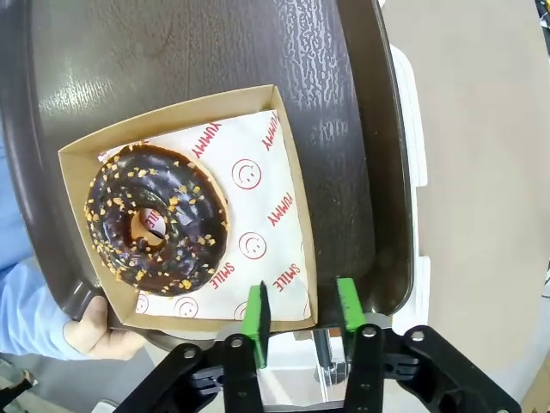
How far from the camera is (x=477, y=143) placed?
1.135 ft

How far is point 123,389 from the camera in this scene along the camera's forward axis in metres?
2.045

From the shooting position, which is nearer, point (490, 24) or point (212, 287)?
point (212, 287)

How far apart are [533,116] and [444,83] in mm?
155

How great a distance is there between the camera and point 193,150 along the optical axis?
0.157 m

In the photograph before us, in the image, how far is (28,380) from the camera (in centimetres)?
249.7

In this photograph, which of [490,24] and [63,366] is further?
[63,366]

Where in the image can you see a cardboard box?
(295, 206)

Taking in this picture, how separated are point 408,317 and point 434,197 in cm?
18.6

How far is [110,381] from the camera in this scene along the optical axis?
6.731 ft

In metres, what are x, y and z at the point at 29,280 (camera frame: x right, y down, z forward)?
(-0.320, 0.091, 0.312)

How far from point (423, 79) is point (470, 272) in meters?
0.288

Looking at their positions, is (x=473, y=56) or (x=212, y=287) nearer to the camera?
(x=212, y=287)

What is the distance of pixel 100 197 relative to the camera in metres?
0.154

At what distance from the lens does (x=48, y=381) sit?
7.975 feet

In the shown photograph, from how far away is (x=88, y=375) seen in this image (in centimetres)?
211.4

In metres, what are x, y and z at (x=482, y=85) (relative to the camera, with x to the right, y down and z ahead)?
(0.274, -0.164, 0.321)

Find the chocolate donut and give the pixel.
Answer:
(157,217)

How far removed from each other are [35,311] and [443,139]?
54.2 centimetres
